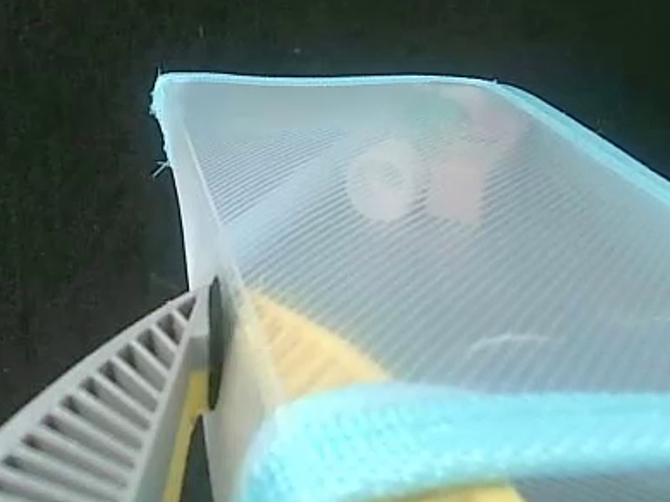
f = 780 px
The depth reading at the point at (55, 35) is 31 cm.
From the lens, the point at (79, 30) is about 31 cm away.
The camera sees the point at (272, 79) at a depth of 28 cm.
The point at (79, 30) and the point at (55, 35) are 1 cm apart.
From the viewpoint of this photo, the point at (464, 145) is 28 cm away.
